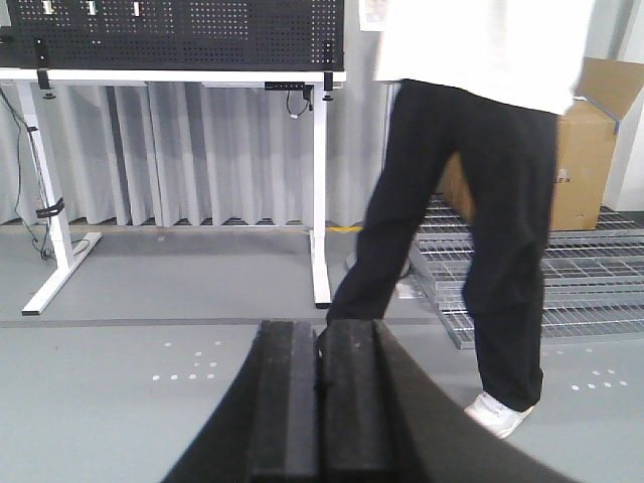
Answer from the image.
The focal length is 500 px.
Input: Locate a person with one point. Answer 'N/A' if you can't see it.
Output: x=505, y=211
